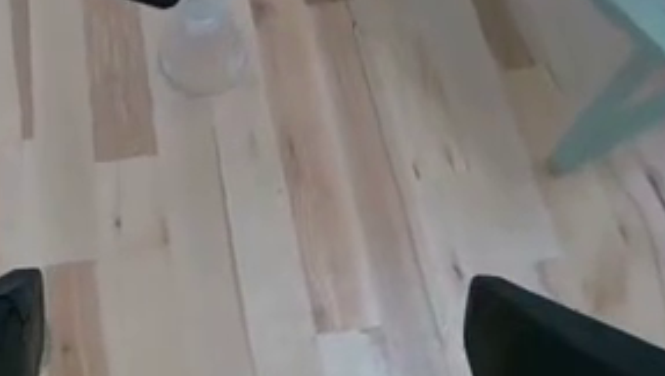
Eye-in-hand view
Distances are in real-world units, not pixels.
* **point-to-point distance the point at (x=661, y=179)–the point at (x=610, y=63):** 0.10 m
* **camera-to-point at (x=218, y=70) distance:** 0.57 m
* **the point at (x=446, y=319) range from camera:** 0.51 m
